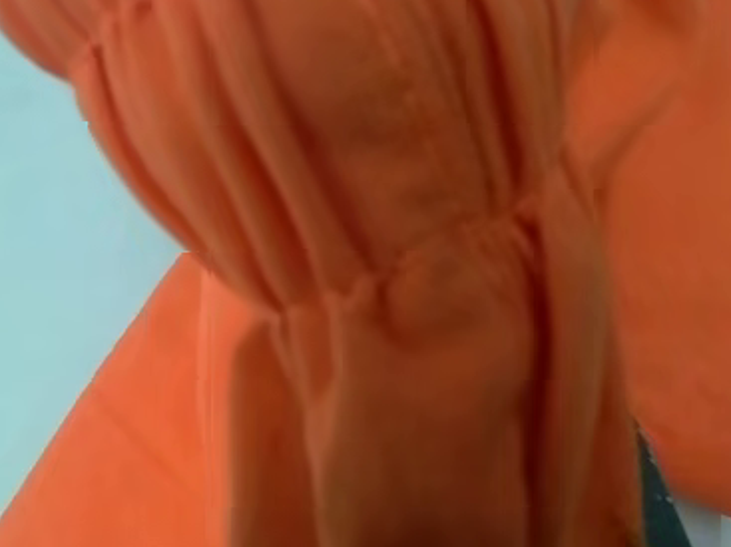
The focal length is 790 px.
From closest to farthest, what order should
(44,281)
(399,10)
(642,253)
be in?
(399,10) < (642,253) < (44,281)

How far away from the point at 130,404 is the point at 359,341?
0.524 feet

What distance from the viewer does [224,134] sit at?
0.072 meters

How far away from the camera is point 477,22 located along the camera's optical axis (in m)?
0.073

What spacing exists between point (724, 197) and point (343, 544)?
0.137m

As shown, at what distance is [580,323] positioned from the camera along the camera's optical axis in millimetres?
75

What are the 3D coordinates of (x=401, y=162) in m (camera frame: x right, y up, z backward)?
(0.003, 0.010, -0.073)

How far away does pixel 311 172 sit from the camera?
72 mm

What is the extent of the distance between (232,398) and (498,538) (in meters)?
0.028

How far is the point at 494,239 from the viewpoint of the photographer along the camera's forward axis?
0.251ft

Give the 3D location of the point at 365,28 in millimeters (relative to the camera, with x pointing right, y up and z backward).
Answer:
(0, 22, -69)

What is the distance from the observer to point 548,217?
3.05 inches

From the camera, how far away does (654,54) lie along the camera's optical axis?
0.177m

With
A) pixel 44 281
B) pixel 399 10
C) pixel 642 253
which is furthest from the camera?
pixel 44 281

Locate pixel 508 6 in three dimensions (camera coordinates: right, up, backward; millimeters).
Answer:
(13, 25, -73)

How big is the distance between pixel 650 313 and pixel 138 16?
0.131 meters

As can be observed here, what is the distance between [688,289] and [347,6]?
126 millimetres

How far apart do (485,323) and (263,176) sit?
0.97 inches

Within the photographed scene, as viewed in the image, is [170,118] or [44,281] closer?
[170,118]

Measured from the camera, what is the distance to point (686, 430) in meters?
0.164

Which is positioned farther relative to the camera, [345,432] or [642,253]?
[642,253]

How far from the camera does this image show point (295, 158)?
0.072m

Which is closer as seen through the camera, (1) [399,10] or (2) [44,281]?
(1) [399,10]
